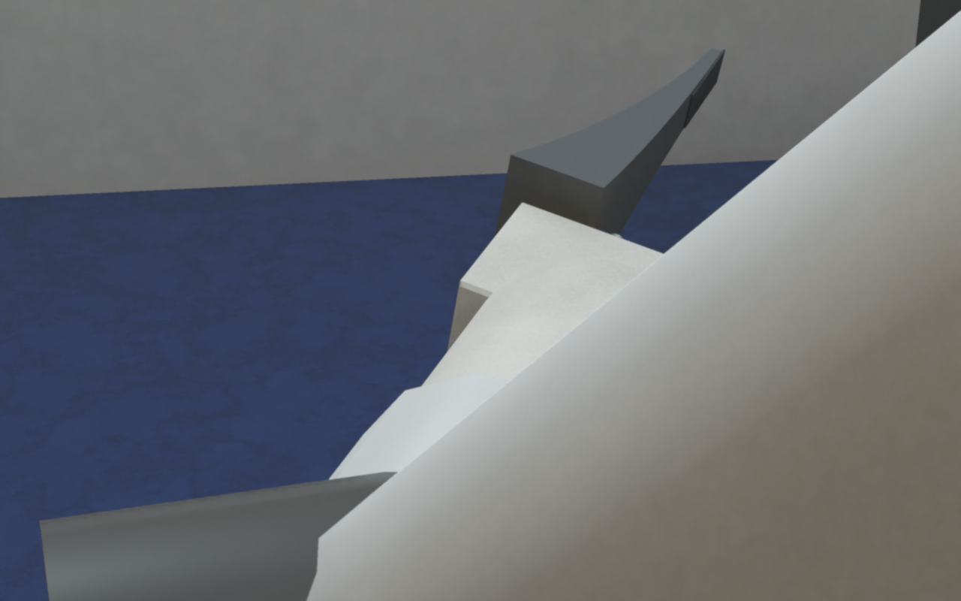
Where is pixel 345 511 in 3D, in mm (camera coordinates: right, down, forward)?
(-24, 38, 315)

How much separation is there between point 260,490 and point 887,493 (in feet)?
0.52

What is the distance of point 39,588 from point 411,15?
4.600 ft

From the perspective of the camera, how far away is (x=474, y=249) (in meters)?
2.92

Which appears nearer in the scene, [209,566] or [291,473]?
[209,566]

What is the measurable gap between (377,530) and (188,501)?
63 mm

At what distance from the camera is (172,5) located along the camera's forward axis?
119.18 inches

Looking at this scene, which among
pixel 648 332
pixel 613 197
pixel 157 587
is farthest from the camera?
pixel 613 197

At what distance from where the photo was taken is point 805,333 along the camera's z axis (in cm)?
21.3

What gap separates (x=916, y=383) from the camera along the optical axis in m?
0.20

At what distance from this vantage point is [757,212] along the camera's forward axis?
0.23 m

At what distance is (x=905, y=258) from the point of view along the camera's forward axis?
20.3 centimetres

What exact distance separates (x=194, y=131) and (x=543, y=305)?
9.160 feet

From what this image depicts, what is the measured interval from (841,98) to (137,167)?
1290 millimetres

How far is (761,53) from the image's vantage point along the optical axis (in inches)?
126.85

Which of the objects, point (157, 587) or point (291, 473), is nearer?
point (157, 587)

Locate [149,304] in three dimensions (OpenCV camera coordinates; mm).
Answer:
(-509, 6, 2726)

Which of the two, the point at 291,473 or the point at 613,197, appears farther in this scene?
the point at 291,473

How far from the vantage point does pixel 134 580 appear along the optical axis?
295 mm

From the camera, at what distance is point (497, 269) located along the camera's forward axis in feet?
1.46

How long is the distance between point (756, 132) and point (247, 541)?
305.1cm

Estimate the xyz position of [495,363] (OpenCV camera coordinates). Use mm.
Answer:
(3, 13, 381)

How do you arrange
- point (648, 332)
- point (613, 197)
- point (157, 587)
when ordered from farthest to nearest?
1. point (613, 197)
2. point (157, 587)
3. point (648, 332)
